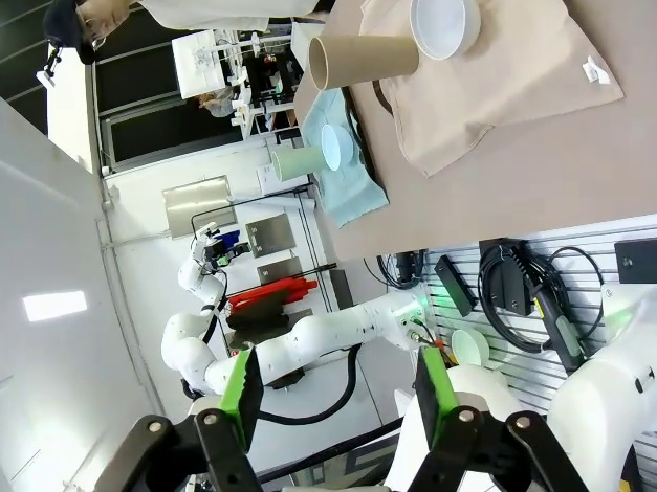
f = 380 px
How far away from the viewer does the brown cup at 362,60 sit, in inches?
Roughly 20.0 inches.
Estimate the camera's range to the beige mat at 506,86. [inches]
Roughly 15.3 inches.
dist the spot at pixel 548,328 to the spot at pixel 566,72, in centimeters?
Roughly 43.4 centimeters.
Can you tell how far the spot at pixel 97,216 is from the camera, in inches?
Roughly 138.7 inches.
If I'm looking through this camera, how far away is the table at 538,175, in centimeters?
Roughly 40.7 centimeters.
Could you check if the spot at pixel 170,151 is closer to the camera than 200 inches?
Yes.
